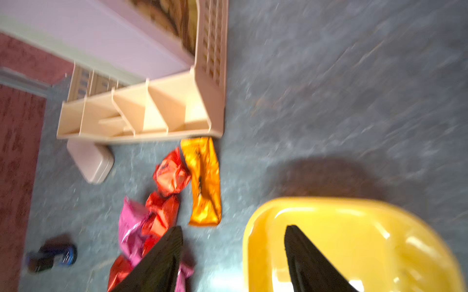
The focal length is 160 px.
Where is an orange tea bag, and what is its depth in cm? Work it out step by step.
Location: (197, 148)
Edge pixels: (198, 138), (206, 225)
Size in pixels = sqrt((206 - 198)^2 + (225 - 138)^2) = 87 px
Actual size: about 13.1 cm
Distance = focal length * actual size / size in pixels = 160 * 13.1 / 87 = 24.1 cm
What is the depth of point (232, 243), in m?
0.249
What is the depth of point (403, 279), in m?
0.169
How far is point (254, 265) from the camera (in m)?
0.184
